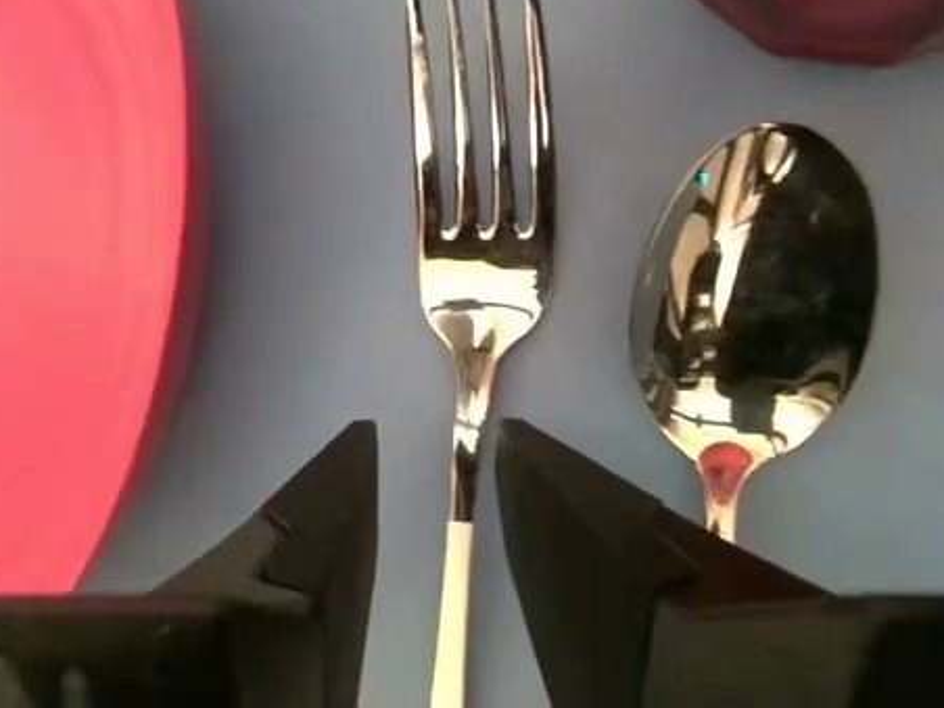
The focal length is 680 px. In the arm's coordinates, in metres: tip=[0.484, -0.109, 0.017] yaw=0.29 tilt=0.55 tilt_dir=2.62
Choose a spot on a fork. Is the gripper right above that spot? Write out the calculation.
Fork: at (477, 270)
Spot straight below the gripper: (475, 438)
Error right in the image ≈ 0.001 m
Error up in the image ≈ 0.031 m
Image right, in the arm's axes = (cos(yaw), sin(yaw)) = (cos(0.29), sin(0.29)) = (0.958, 0.286)
Image up, in the arm's axes = (-sin(yaw), cos(yaw)) = (-0.286, 0.958)
Move = error right × image right + error up × image up = 0.001 × (0.958, 0.286) + 0.031 × (-0.286, 0.958) = (-0.008, 0.030) m
New position = tip + move = (0.484, -0.109) + (-0.008, 0.030) = (0.476, -0.079) m
Distance to move = √((-0.008)² + 0.030²) = 0.031 m
Lined up (within 0.02 m)? 0.031 ≥ 0.02, so no
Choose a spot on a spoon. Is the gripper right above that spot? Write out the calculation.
Spoon: at (750, 312)
Spot straight below the gripper: (475, 438)
Error right in the image ≈ 0.044 m
Error up in the image ≈ 0.022 m
Image right, in the arm's axes = (cos(yaw), sin(yaw)) = (cos(0.29), sin(0.29)) = (0.958, 0.286)
Image up, in the arm's axes = (-sin(yaw), cos(yaw)) = (-0.286, 0.958)
Move = error right × image right + error up × image up = 0.044 × (0.958, 0.286) + 0.022 × (-0.286, 0.958) = (0.036, 0.034) m
New position = tip + move = (0.484, -0.109) + (0.036, 0.034) = (0.520, -0.075) m
Distance to move = √(0.036² + 0.034²) = 0.050 m
Lined up (within 0.02 m)? 0.050 ≥ 0.02, so no
